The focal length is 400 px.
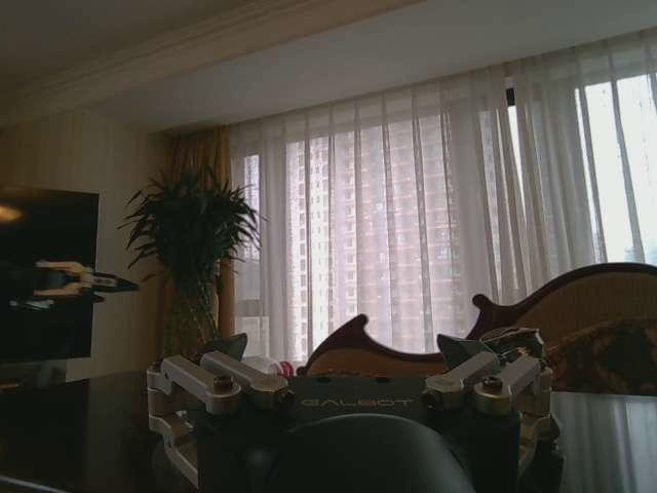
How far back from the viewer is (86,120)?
8.221ft

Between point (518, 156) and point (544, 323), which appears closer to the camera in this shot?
point (544, 323)

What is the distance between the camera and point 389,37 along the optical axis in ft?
6.376

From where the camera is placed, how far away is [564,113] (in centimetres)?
224.9

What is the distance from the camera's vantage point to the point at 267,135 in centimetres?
296.6

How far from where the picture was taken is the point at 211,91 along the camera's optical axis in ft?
7.831

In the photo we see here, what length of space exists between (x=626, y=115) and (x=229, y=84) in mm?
2187

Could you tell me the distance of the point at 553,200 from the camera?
7.245ft

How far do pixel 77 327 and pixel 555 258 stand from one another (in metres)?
2.619

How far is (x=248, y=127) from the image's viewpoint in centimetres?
302.4

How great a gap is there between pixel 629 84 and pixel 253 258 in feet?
8.086

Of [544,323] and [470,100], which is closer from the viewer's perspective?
[544,323]

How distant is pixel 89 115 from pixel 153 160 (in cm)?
54.1

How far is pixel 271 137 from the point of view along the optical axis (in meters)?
2.953

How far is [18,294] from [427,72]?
7.682 ft

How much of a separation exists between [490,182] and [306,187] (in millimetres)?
1175

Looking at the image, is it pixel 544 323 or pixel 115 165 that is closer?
pixel 544 323

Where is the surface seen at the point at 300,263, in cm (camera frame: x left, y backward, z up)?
(16.3, -271.9, -9.7)

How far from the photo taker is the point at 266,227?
2.871 m

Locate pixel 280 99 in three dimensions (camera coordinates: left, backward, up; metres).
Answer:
(0.275, -2.523, 0.944)

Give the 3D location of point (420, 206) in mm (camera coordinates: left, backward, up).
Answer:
(-587, -2458, 257)
